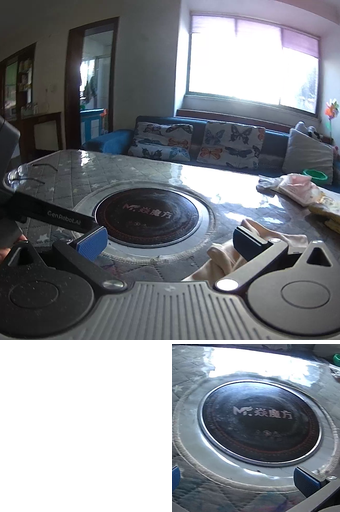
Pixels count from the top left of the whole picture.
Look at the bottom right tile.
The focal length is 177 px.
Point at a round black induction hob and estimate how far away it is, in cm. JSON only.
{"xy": [260, 421], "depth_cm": 30.5}
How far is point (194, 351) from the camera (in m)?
0.519
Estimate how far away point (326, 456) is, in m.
0.257
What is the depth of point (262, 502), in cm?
19.2
